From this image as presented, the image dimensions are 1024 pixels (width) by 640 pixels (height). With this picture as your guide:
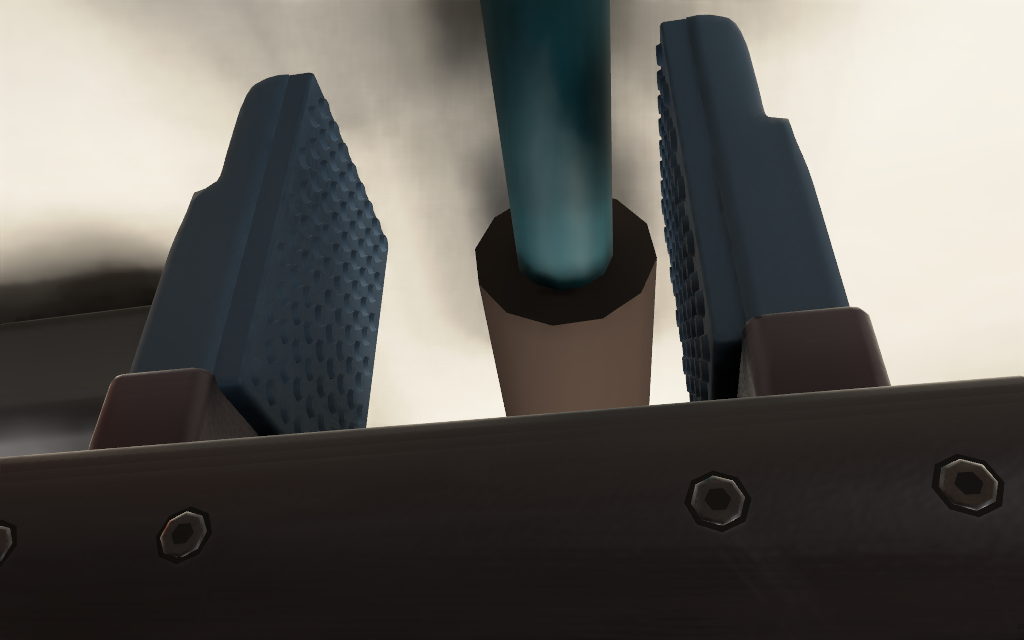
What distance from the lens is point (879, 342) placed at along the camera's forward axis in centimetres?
20.9

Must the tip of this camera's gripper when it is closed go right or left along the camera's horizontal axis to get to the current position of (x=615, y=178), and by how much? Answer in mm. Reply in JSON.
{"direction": "right", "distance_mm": 21}

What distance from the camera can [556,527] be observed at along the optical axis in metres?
0.063

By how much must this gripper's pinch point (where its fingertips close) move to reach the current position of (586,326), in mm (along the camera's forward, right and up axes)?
(17, 14, -28)

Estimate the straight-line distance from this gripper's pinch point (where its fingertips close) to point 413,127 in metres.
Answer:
0.029

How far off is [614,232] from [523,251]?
0.020 metres

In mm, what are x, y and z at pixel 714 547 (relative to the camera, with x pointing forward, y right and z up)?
(61, 15, -17)

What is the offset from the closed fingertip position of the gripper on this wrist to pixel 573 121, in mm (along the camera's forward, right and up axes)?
(-9, 10, 2)

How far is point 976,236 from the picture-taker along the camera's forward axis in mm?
176

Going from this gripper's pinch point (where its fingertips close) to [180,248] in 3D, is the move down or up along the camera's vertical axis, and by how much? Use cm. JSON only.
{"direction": "down", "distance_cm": 1.8}

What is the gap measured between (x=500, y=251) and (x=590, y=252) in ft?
0.067

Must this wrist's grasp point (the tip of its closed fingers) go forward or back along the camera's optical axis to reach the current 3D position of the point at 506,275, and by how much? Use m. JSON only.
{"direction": "forward", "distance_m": 0.024}

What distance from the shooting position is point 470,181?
162mm

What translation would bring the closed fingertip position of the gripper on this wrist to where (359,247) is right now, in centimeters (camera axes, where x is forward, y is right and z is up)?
(0.1, -2.3, -1.5)

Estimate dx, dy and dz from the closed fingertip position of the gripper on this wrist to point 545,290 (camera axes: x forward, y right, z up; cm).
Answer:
(2.1, 0.7, -2.1)

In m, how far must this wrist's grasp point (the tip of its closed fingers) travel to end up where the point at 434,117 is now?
0.026

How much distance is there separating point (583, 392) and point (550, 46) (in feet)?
0.240

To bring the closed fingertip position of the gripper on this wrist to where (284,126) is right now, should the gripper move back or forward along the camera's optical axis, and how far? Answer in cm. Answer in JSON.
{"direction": "back", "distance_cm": 1.8}

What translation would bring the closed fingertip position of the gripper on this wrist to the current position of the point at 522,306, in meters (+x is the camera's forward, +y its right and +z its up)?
(0.019, 0.003, -0.024)

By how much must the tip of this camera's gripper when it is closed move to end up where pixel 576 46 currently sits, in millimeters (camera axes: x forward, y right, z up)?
(-18, 10, 10)
